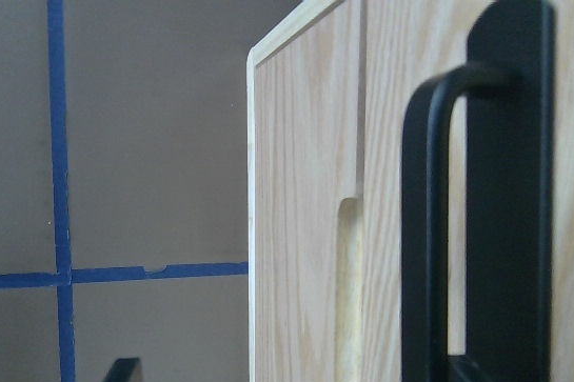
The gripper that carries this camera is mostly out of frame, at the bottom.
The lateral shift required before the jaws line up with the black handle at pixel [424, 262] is 1.4 inches to the right.
